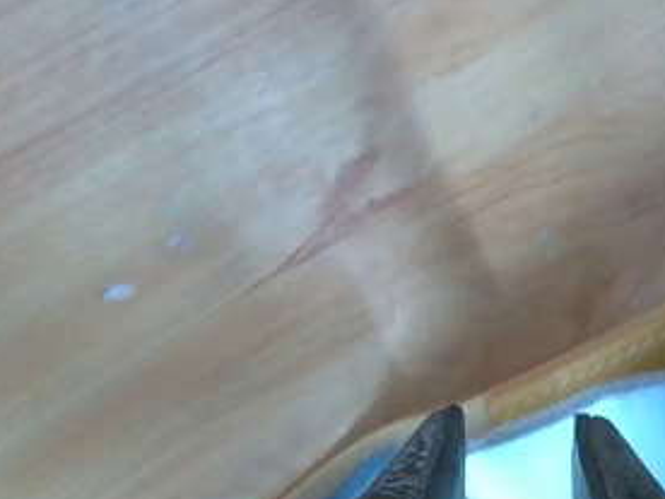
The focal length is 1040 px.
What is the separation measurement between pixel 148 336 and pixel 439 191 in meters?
0.051

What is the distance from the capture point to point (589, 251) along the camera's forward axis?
0.615 feet

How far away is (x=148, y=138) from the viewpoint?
152mm

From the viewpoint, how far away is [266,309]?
0.164 metres

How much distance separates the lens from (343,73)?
16.1 centimetres

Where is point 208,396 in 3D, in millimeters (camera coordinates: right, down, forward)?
(-18, 22, 163)

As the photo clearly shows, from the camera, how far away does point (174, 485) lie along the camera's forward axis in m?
0.163

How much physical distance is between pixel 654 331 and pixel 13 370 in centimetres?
9.3

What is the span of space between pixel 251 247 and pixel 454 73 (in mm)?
43

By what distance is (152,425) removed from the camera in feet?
0.526

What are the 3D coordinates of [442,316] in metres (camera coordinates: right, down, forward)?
(0.019, 0.012, 0.177)

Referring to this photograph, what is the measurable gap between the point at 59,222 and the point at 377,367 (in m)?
0.055

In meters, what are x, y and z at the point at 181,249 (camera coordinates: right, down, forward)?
(-0.021, 0.000, 0.157)

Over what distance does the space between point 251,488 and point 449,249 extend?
0.050 m

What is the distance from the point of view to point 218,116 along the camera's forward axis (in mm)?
155

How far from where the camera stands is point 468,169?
174mm

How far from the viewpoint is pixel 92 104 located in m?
0.148
